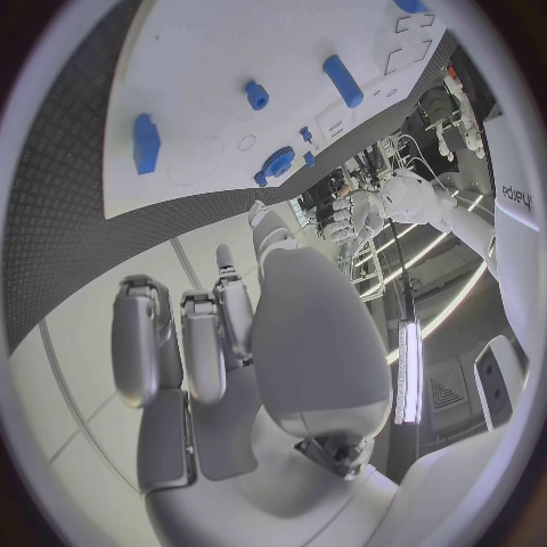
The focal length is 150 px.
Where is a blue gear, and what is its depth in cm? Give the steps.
Location: (278, 164)
Edges: (266, 176), (292, 149)
Size in pixels = √((292 - 266)² + (176 - 149)²) = 37 px
Real size ≈ 6.0 cm
Distance = focal length × real size / size in pixels = 150 × 6.0 / 37 = 24.3 cm
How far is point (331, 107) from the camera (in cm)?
15.9
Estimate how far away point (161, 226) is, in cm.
20.6
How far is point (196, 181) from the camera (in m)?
0.169
